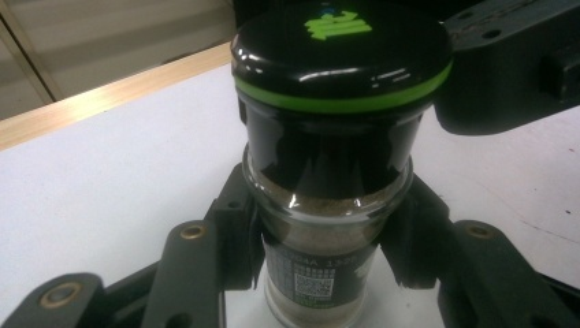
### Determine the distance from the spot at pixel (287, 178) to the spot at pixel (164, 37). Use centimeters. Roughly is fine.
153 centimeters

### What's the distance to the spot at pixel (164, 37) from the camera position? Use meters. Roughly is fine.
1.35 meters

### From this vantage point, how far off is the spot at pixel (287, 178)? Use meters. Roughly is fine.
0.05 meters

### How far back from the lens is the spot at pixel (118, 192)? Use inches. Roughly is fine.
7 inches

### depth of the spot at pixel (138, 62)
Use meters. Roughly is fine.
1.31 meters

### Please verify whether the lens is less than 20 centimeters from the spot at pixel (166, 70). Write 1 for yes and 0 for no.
0

